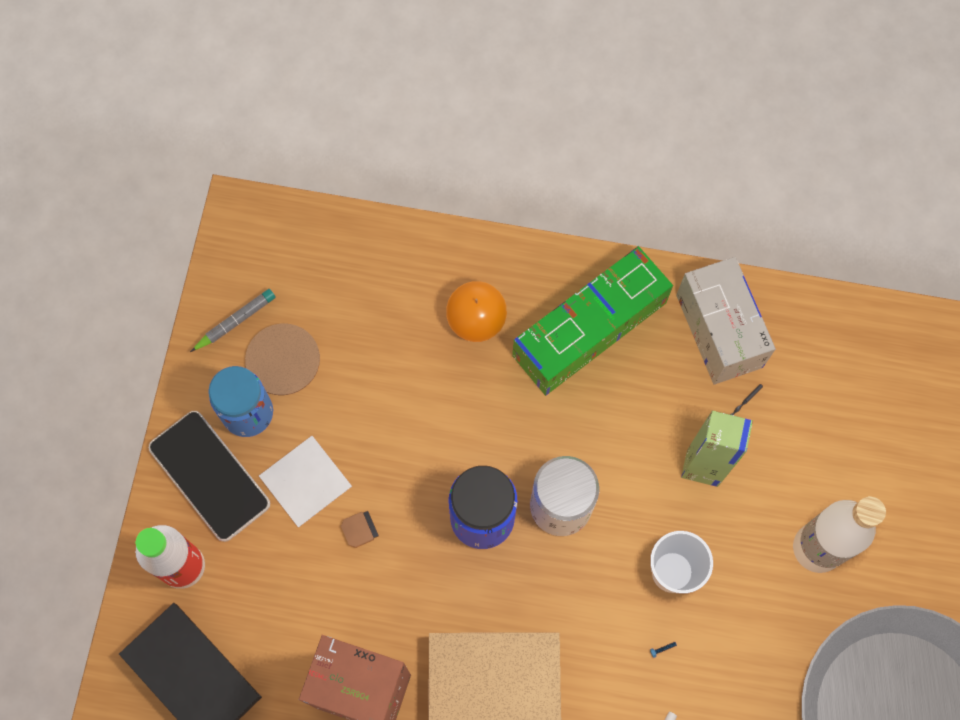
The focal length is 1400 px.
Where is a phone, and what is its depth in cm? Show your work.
Location: (209, 476)
Opposite edges: (170, 427), (247, 524)
Span in pixels = sqrt((247 - 170)^2 + (524 - 427)^2) = 124 px
Actual span: about 15.3 cm
Depth = focal length * actual span / span in pixels = 1400 * 15.3 / 124 = 172.7 cm
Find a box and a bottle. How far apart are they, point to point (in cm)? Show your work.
Box: pixel (188, 670), depth: about 158.9 cm
Bottle: pixel (838, 534), depth: about 149.6 cm
Difference across the image: about 73.5 cm
Depth difference = 158.9 - 149.6 = 9.3 cm
Total distance = sqrt(difference across the image^2 + depth difference^2) = sqrt(73.5^2 + 9.3^2) = 74.1 cm
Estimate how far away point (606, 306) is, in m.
1.669
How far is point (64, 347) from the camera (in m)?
2.501
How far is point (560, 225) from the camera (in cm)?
257.2
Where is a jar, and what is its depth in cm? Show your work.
Location: (240, 401)
Opposite edges: (217, 415), (263, 387)
Span in pixels = sqrt((263 - 217)^2 + (415 - 387)^2) = 54 px
Actual span: about 6.1 cm
Depth = focal length * actual span / span in pixels = 1400 * 6.1 / 54 = 158.1 cm
